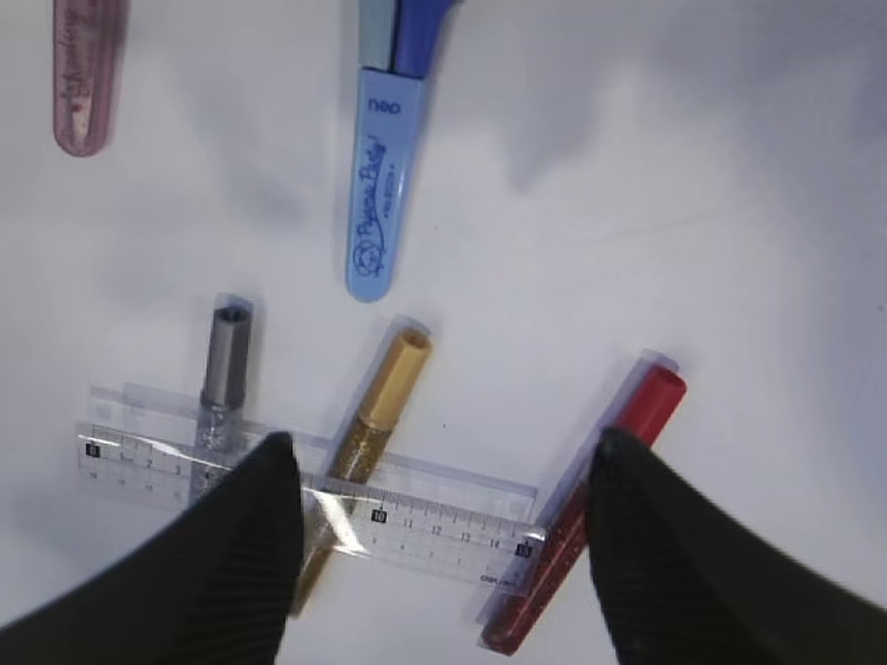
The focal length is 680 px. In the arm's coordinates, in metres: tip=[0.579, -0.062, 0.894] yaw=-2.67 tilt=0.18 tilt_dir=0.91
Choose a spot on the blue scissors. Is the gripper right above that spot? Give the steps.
Blue scissors: at (381, 208)
Spot straight below the gripper: (485, 240)
Gap right in the picture ≈ -0.029 m
Gap up in the picture ≈ 0.011 m
Picture right, in the arm's axes = (cos(yaw), sin(yaw)) = (cos(-2.67), sin(-2.67)) = (-0.891, -0.454)
Picture up, in the arm's axes = (-sin(yaw), cos(yaw)) = (0.454, -0.891)
Move = gap right × picture right + gap up × picture up = -0.029 × (-0.891, -0.454) + 0.011 × (0.454, -0.891) = (0.031, 0.003) m
Goal = tip + move = (0.579, -0.062) + (0.031, 0.003) = (0.610, -0.059) m
Distance to move = √(0.031² + 0.003²) = 0.031 m
Lined up (within 0.02 m)? 0.031 ≥ 0.02, so no
